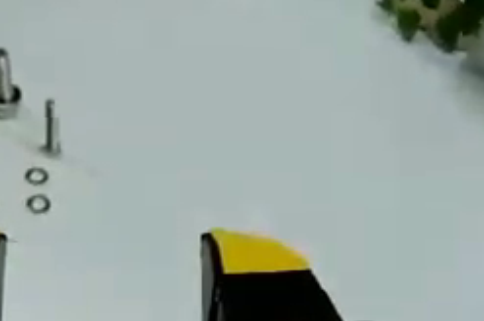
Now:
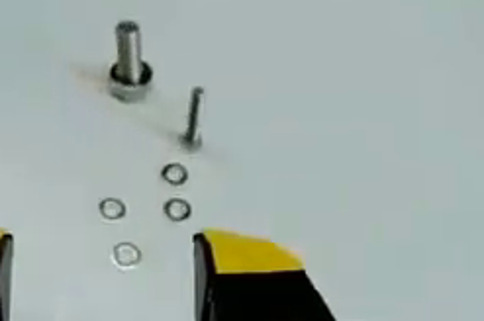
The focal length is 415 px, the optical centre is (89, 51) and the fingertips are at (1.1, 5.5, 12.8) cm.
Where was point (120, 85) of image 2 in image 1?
out of view
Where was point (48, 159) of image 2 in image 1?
out of view
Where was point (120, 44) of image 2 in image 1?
out of view
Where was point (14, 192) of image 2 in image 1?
out of view
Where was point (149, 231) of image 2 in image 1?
[16, 222]
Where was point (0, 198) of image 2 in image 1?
out of view
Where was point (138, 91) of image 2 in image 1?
[9, 109]
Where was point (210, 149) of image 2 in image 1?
[68, 156]
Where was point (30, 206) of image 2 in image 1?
out of view
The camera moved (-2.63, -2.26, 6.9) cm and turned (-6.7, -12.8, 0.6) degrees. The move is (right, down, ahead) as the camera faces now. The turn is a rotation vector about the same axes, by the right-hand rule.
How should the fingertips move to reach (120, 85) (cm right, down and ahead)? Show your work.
In image 1: out of view, so can't triangulate
Estimated depth ≈ 33.7 cm
Right of the camera = (x − centre x) × depth / focal length = (120 − 89) × 33.7 / 415 = 2.5 cm
Down from the camera = (y − centre y) × depth / focal length = (85 − 51) × 33.7 / 415 = 2.8 cm
From the fingertips = (right, down, depth) − fingertips = (2.5, 2.8, 33.7) − (1.1, 5.5, 12.8) = (1.4, -2.7, 20.9) cm
Would the fingertips close on that exact spot? no
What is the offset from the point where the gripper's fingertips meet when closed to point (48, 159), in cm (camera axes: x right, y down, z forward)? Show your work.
In image 1: out of view, so can't triangulate
Estimated depth ≈ 30.6 cm
Right of the camera ≈ -3.1 cm
Down from the camera ≈ 8.2 cm
From the fingertips = (right, down, depth) − fingertips = (-3.1, 8.2, 30.6) − (1.1, 5.5, 12.8) = (-4.2, 2.7, 17.8) cm
Would the fingertips close on that exact spot? no
